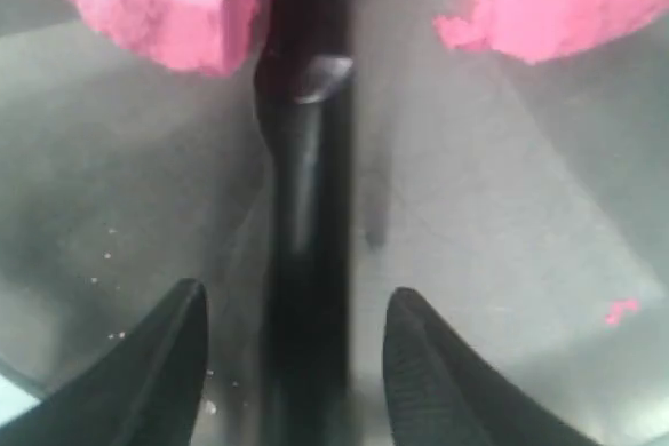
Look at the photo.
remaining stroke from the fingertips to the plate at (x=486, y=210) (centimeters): 1.7
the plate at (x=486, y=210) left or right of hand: right
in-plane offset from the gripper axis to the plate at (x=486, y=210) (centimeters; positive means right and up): [4.2, 2.6]
